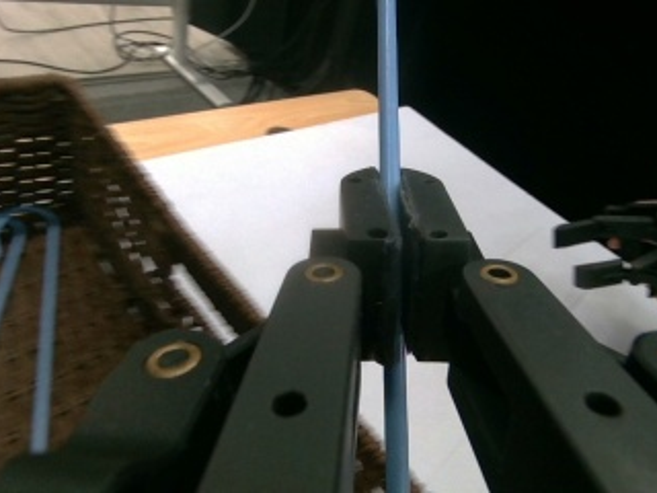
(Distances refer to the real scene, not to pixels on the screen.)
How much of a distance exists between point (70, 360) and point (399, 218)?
0.894 feet

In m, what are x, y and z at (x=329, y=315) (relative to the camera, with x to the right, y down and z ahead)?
(0.000, 0.011, 0.069)

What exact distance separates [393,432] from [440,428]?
256 millimetres

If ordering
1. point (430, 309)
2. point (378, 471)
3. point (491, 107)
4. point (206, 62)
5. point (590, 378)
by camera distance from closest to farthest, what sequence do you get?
point (590, 378), point (430, 309), point (378, 471), point (491, 107), point (206, 62)

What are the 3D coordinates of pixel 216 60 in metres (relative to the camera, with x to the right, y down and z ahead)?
(-0.509, -0.852, 2.061)

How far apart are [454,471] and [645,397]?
0.295 m

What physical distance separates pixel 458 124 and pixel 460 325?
114.5 cm

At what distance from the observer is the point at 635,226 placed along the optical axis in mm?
390

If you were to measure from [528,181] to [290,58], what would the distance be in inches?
47.84

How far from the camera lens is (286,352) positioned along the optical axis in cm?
6.2

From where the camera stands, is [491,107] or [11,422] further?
[491,107]

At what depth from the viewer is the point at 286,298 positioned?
7.4 centimetres

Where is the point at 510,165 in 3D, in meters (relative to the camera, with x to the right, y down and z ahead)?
(0.432, -0.193, 1.029)

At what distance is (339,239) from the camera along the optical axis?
9.8 centimetres

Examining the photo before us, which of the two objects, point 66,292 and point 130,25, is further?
point 130,25

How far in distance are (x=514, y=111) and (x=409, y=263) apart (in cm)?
105.2

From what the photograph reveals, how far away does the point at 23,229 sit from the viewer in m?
0.349

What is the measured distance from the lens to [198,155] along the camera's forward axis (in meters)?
0.485

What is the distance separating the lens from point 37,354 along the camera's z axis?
11.41 inches

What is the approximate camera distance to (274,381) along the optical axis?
0.187 feet

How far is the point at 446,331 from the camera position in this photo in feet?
0.291

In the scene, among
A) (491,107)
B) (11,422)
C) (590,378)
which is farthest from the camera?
(491,107)

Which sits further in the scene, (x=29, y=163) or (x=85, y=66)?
(x=85, y=66)
